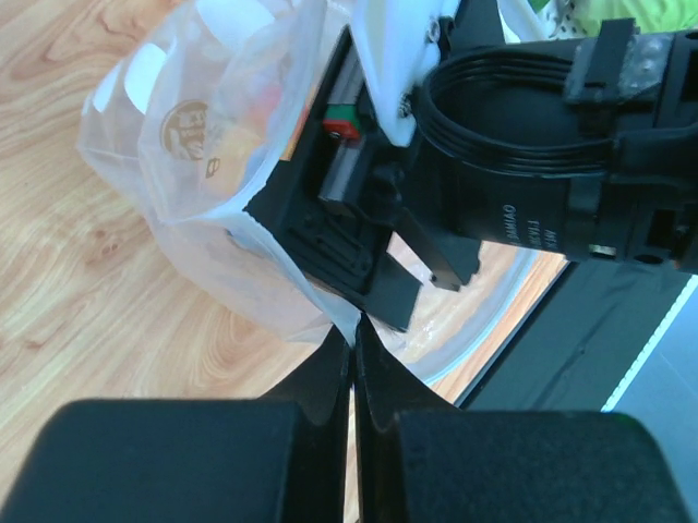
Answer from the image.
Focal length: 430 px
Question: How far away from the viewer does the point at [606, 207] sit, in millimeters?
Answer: Around 100mm

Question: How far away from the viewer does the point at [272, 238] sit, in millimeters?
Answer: Around 93mm

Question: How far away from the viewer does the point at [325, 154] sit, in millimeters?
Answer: Around 102mm

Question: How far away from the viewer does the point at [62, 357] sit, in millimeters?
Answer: Around 263mm

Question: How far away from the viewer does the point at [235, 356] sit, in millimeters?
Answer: Around 296mm

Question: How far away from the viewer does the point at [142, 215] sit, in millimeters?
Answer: Around 274mm

